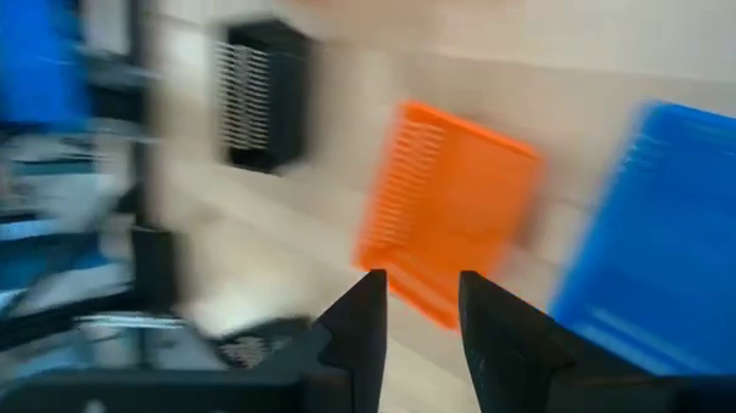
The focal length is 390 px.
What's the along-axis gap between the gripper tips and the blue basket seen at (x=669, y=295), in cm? 13.3 centimeters.
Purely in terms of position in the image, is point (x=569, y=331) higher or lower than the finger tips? Lower.
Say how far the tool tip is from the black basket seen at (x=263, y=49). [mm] 389 millimeters.
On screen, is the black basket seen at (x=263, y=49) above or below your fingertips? Above.
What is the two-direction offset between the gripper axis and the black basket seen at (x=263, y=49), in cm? 14.1 centimeters left / 7.8 centimeters up.
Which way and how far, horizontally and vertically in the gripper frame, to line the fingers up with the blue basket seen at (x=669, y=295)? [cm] 18.1 centimeters right / 8.5 centimeters down.
